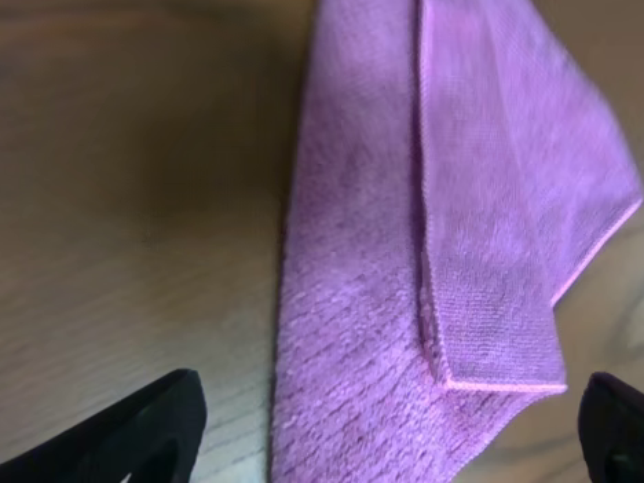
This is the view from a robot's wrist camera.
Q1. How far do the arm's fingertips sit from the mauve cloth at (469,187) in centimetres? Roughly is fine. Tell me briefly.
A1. 13 cm, roughly.

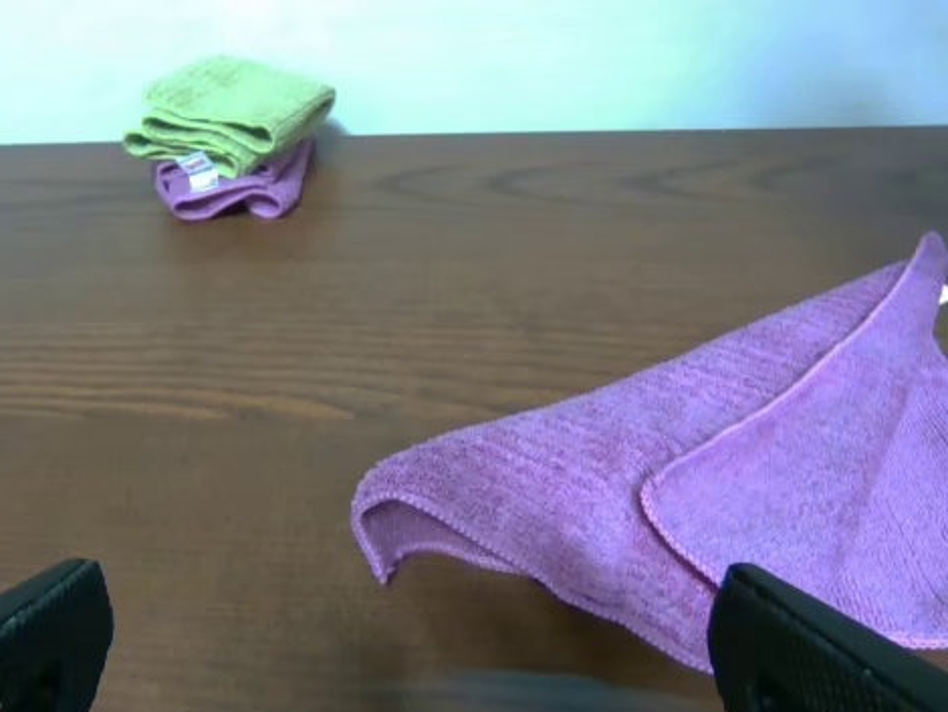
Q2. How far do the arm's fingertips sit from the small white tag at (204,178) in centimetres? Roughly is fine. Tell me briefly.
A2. 42 cm, roughly.

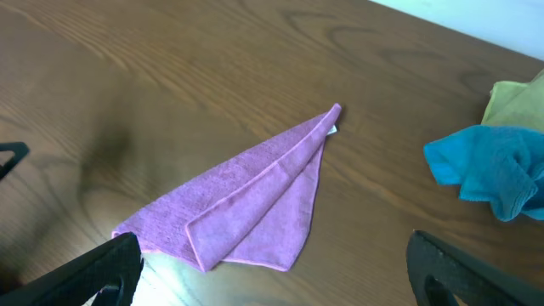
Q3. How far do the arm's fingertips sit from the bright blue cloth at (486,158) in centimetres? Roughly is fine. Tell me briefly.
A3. 41 cm, roughly.

